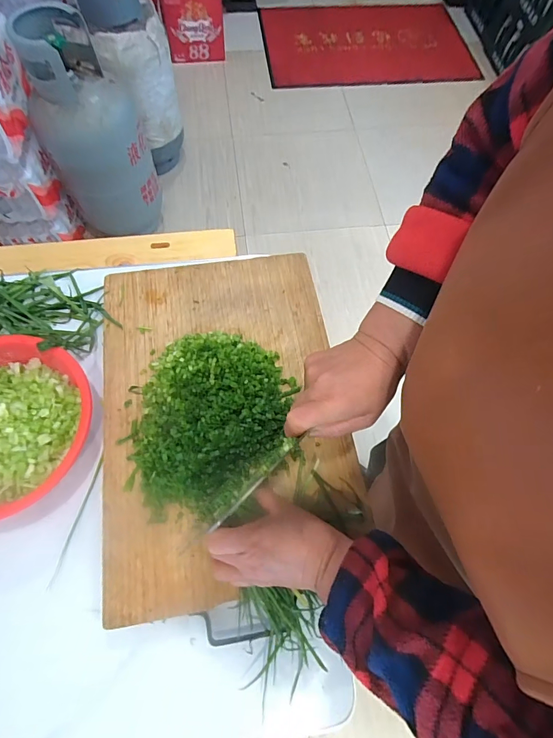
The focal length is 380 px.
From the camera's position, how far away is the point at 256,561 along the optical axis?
14.08 inches

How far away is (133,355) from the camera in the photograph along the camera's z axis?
510 millimetres

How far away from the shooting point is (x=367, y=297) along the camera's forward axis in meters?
1.442

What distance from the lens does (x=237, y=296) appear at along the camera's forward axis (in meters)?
0.552

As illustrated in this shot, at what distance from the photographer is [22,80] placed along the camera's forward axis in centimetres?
112.1

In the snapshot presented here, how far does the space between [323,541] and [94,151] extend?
1.269 metres

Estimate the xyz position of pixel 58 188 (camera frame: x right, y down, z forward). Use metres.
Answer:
(-0.785, -0.648, 1.333)

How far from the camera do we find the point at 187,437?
16.75 inches

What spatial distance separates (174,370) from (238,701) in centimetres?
35.9

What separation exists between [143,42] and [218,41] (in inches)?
41.31

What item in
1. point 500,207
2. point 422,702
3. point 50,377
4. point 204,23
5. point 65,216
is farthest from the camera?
point 204,23

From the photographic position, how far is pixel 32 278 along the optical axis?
566 mm

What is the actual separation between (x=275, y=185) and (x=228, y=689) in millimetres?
1711

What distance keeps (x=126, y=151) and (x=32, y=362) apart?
0.990 m

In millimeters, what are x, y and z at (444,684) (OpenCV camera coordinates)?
(118, 220, 269)

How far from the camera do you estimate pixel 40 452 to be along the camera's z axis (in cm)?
43.8

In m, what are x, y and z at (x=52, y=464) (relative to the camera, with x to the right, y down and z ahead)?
(-0.264, 0.112, 0.441)

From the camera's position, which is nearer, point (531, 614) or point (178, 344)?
point (531, 614)

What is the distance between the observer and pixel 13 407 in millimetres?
447

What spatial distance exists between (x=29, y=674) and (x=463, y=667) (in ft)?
1.384

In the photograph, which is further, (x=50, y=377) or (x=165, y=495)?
(x=50, y=377)

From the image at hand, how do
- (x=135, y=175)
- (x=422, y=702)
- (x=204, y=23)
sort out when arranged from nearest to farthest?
(x=422, y=702) < (x=135, y=175) < (x=204, y=23)

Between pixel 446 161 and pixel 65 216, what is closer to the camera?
pixel 446 161
